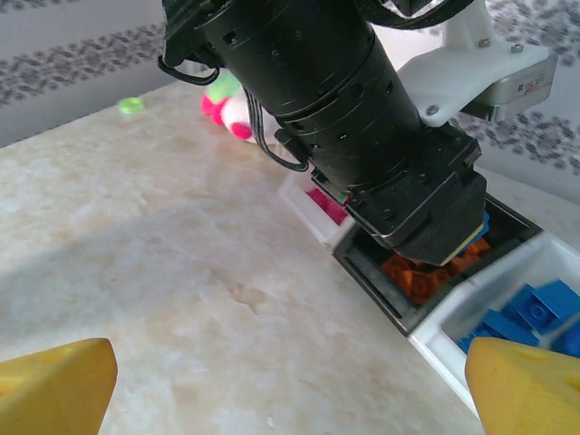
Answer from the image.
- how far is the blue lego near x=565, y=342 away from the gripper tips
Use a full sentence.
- The distance separating the blue lego near x=565, y=342 from the fingertips is 35.3 centimeters.
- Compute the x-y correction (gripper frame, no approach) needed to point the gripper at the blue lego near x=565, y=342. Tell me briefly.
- Shift 25.5 centimeters to the right and 17.1 centimeters down.
